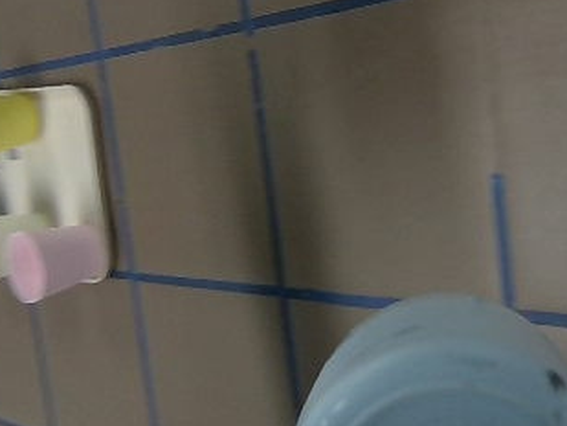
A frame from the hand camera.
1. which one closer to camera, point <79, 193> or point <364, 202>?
Point <364, 202>
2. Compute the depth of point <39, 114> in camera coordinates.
Around 102.6cm
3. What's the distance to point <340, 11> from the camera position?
Around 65.8cm
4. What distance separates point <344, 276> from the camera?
Around 71.7cm
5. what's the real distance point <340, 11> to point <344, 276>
Around 21.8cm
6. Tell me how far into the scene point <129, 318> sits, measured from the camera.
Around 98.2cm
